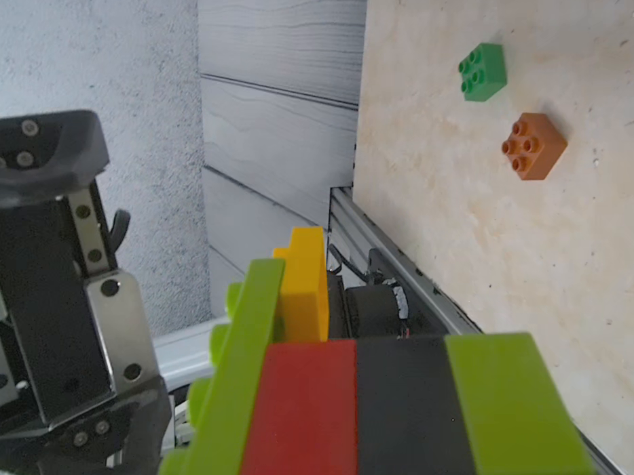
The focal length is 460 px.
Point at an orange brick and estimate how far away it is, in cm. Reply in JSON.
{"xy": [532, 148], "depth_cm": 29.9}
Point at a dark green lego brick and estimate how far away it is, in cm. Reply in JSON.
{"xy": [482, 71], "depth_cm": 35.3}
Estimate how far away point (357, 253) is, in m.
0.656
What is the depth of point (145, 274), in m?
0.723
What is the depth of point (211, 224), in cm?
74.4
